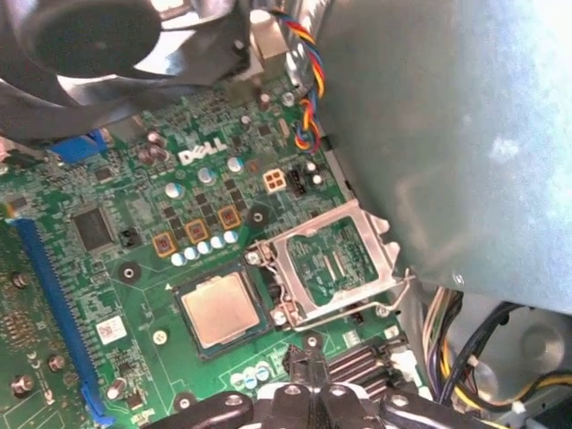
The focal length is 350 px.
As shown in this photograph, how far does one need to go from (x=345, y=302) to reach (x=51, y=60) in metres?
0.154

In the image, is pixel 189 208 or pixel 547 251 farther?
pixel 189 208

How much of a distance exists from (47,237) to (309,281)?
144 millimetres

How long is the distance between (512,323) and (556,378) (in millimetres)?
36

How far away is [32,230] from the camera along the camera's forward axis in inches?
7.18

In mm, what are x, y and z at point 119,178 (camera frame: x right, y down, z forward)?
(-92, -22, 193)

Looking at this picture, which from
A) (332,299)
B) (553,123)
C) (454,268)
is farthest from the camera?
(332,299)

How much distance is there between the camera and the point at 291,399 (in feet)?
0.322

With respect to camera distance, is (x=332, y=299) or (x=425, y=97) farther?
(x=332, y=299)

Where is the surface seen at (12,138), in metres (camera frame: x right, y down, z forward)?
(-0.097, -0.028, 0.124)

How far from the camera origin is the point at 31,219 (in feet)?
0.608

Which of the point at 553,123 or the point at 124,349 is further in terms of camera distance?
the point at 124,349

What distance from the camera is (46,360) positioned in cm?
15.6

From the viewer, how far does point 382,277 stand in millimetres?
179

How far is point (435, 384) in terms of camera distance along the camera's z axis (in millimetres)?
195

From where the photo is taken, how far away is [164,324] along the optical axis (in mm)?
190

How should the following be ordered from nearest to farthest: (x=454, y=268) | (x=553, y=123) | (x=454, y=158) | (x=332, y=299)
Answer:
(x=553, y=123) → (x=454, y=158) → (x=454, y=268) → (x=332, y=299)

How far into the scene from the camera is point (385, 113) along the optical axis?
5.49 inches

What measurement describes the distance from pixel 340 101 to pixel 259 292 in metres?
0.110

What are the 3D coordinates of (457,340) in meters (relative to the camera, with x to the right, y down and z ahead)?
(0.106, 0.075, 0.217)

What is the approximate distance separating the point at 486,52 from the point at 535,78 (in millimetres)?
14

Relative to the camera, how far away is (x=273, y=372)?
7.63 inches
